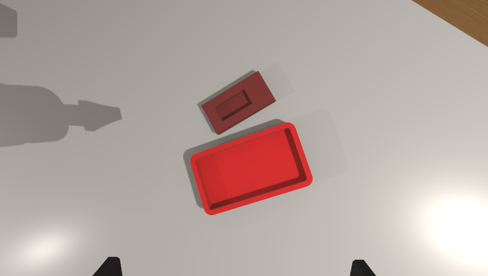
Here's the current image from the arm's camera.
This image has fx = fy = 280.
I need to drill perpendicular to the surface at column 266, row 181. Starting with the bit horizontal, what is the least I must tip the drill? about 90 deg
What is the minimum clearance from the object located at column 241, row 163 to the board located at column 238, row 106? about 0.018 m
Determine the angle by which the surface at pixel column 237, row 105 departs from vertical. about 90 deg
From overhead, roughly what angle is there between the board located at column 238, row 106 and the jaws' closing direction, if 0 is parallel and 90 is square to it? about 30 deg
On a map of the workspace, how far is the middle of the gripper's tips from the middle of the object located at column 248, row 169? about 0.049 m
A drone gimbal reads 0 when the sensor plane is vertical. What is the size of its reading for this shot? about 79 deg
